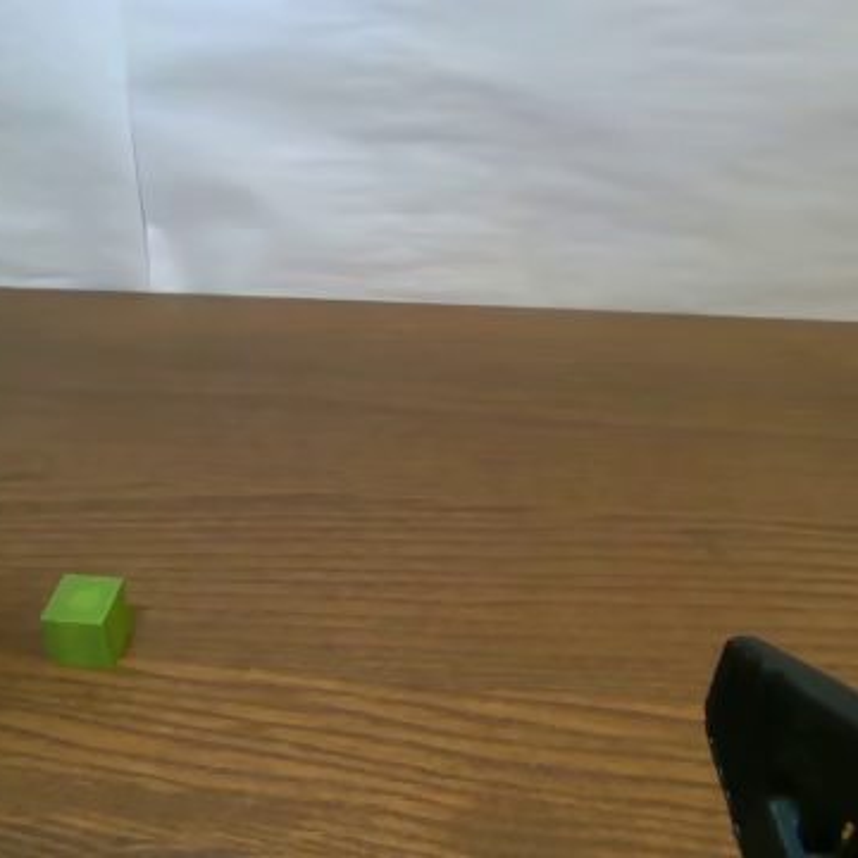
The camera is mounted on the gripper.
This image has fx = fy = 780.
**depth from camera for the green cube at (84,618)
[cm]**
~30.4 centimetres

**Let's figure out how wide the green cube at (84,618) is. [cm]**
~3.5 centimetres

